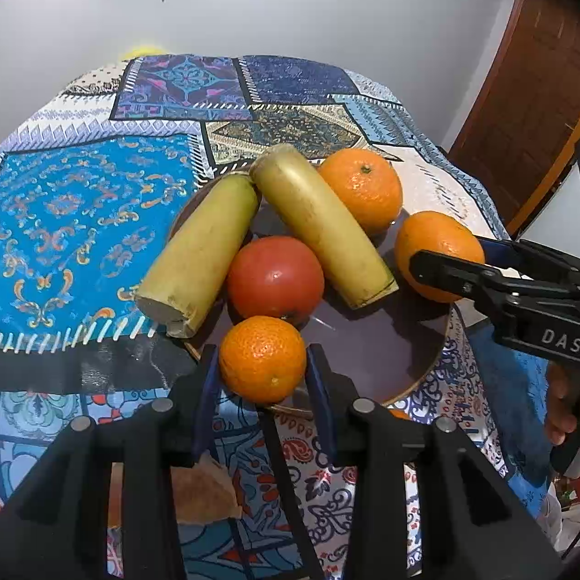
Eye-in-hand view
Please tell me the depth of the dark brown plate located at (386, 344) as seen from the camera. 161 millimeters.
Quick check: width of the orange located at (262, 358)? 35 millimeters.
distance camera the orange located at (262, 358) 101 millimeters.
